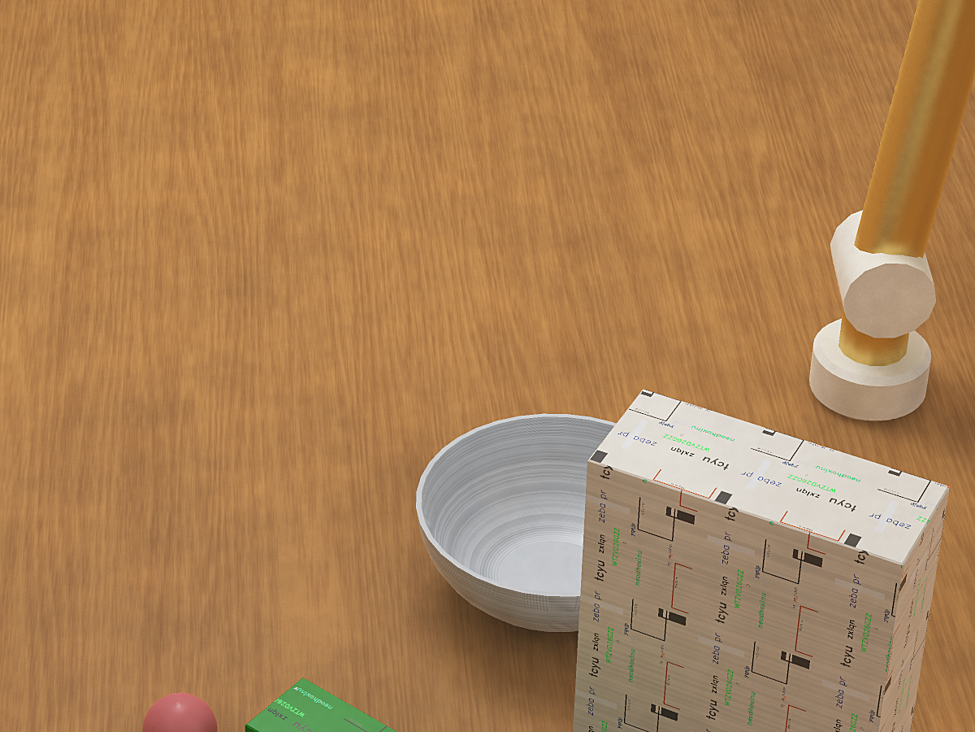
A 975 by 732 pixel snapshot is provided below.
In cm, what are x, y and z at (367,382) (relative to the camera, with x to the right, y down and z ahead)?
(-7.6, 1.1, 170.7)

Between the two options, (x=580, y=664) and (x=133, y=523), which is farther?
(x=133, y=523)

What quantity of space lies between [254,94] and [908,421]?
0.581 metres

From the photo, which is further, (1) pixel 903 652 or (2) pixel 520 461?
(2) pixel 520 461

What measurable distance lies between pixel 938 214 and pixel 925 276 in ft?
0.864

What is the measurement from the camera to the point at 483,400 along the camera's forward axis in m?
1.694

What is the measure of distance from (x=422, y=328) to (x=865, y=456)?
30.4 cm

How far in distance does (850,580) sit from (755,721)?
0.116 m

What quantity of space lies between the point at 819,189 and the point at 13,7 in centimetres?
65.0

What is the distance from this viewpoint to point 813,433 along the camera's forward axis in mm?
1673

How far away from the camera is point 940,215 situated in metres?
1.874

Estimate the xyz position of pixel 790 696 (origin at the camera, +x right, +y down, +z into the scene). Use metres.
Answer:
(0.149, 0.162, 1.315)

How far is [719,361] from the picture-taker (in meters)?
1.732

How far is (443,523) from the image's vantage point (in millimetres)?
1553

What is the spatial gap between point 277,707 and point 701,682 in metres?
0.233

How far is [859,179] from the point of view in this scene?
190.9 centimetres

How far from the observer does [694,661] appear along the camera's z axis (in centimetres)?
133.4

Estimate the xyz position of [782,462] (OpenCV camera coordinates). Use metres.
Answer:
(0.143, 0.047, 1.295)

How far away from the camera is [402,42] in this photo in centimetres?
205.0

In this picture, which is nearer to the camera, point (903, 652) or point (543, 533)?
point (903, 652)

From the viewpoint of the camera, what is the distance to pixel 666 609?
52.08 inches
